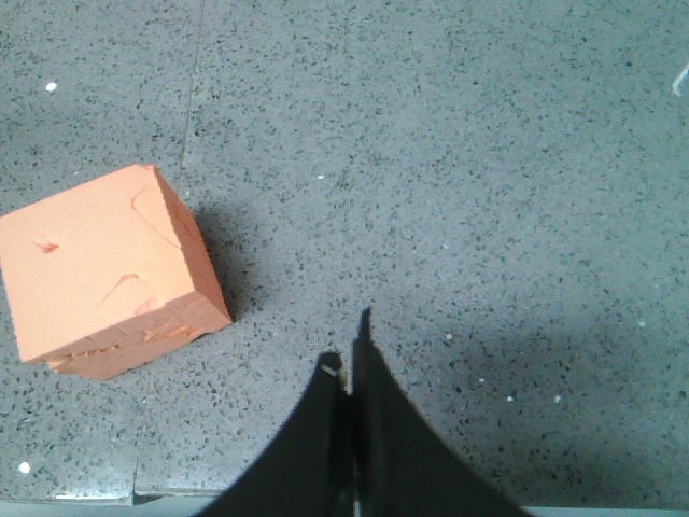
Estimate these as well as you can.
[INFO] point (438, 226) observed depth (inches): 10.3
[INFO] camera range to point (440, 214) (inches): 10.4
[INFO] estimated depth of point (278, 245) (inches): 10.3
